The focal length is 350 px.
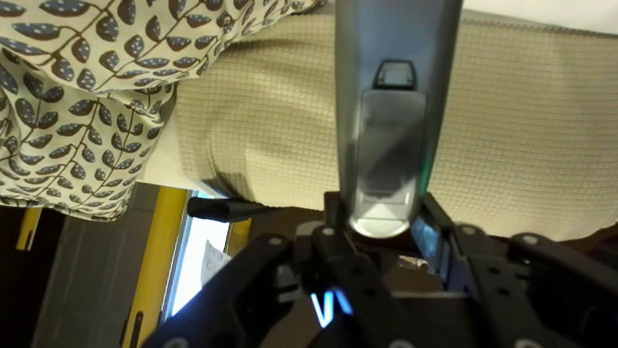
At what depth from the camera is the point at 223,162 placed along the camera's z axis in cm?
40.8

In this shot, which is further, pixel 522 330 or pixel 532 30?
pixel 532 30

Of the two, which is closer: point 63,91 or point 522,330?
point 522,330

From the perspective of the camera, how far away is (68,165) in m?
0.317

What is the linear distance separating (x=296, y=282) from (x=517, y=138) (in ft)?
1.061

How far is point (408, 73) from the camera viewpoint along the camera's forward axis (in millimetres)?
114

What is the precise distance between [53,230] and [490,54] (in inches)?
133.17

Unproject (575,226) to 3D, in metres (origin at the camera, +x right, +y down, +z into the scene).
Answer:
(0.287, 0.056, 0.386)

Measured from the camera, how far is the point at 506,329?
73 mm

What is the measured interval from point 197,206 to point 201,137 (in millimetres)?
78

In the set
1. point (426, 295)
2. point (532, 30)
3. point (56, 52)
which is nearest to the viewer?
point (426, 295)

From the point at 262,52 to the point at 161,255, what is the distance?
612mm

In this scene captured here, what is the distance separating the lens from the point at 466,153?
0.363 m

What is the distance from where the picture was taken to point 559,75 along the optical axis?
13.52 inches

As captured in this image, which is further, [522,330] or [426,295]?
[426,295]

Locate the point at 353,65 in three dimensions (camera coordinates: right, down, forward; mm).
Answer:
(14, -36, 115)

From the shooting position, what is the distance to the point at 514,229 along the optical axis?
402mm

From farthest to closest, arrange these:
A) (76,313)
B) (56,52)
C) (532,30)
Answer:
1. (76,313)
2. (532,30)
3. (56,52)

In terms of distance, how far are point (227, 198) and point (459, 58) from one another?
11.80 inches

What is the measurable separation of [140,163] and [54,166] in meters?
0.083

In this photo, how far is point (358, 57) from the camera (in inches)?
4.44

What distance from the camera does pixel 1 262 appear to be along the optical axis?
2.296 metres

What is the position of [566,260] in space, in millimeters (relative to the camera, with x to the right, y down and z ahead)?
(76, 25, 106)
